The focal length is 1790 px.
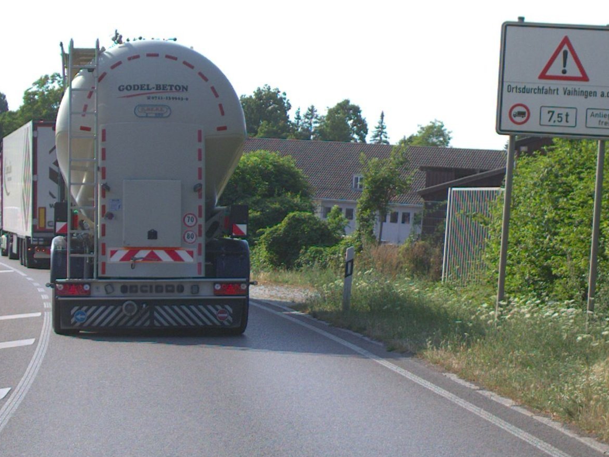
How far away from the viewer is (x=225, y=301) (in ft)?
73.3

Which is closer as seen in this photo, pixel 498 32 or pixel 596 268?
pixel 498 32

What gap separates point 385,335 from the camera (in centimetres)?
2302

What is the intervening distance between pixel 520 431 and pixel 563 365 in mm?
3363

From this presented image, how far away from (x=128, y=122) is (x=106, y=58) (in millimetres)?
1510

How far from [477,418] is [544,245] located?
46.8 ft

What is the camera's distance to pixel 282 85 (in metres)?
23.0

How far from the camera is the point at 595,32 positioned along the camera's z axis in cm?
2000

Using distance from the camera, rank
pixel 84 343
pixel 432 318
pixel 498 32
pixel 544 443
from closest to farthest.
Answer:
pixel 544 443
pixel 498 32
pixel 84 343
pixel 432 318

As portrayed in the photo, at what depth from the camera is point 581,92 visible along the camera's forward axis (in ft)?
65.6

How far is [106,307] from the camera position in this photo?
2227cm

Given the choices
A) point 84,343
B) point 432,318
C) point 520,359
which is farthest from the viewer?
point 432,318

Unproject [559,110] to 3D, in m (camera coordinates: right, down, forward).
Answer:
(2.84, -1.31, 20.03)

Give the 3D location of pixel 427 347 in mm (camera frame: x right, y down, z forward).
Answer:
(1397, 1352, 20449)

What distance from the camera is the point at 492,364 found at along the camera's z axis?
17.5m

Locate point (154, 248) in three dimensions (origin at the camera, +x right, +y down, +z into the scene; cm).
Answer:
(-186, 25, 2218)

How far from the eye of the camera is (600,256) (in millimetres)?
25368

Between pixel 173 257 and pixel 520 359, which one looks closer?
pixel 520 359

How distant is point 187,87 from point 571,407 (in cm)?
1047

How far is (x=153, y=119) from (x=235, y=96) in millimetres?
1141

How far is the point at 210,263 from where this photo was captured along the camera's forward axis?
22.4 meters

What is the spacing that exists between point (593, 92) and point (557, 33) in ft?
2.48

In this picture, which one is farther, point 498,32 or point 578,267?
point 578,267
